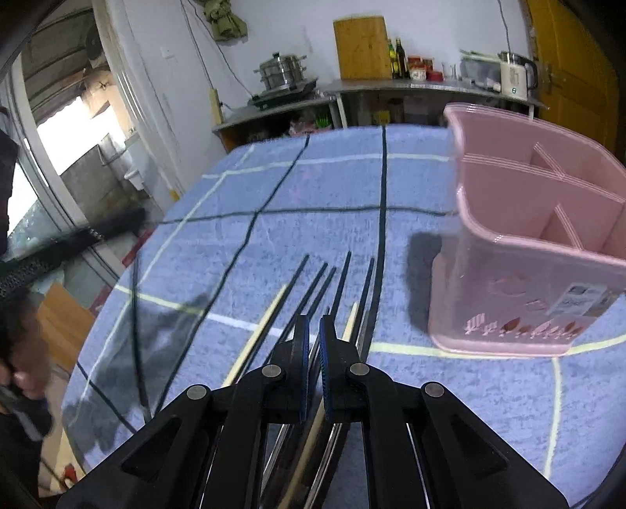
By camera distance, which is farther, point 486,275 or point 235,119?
point 235,119

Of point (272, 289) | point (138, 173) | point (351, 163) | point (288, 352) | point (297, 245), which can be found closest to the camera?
point (288, 352)

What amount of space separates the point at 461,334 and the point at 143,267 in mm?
424

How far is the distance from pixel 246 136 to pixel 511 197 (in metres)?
1.550

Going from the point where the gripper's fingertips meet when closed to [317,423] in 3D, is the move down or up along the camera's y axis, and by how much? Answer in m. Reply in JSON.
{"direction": "down", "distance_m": 0.074}

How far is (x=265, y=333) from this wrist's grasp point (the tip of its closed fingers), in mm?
85

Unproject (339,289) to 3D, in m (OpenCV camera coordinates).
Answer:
(0.025, 0.023, 0.212)

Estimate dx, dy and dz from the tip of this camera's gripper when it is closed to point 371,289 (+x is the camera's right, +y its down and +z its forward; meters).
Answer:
(0.051, -0.014, 0.073)

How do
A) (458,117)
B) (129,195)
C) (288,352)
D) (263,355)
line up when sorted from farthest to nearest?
1. (129,195)
2. (263,355)
3. (458,117)
4. (288,352)

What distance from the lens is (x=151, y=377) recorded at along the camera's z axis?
7.51 inches

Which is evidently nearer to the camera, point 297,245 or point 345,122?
point 297,245

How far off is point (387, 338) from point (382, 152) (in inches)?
12.82

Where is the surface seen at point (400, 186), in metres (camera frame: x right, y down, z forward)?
(0.116, -0.101, 0.289)

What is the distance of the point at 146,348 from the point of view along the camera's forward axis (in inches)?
8.56

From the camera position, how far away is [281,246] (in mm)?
269

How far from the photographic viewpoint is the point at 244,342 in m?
0.199

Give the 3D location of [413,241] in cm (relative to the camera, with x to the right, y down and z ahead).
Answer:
(10.1, -2.2, 22.4)

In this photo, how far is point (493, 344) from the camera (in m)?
0.131

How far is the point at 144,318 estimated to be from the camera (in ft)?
0.819

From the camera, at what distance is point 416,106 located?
1.091 meters

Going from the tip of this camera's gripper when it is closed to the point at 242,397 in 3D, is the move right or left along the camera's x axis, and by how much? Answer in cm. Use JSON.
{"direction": "left", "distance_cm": 2.2}

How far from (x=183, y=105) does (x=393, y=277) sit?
1.351 meters

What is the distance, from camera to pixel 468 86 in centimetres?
77.4

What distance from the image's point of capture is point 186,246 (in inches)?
12.74

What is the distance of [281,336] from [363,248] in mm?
116

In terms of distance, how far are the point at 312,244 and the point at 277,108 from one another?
109.0cm

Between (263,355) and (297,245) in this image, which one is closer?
(263,355)
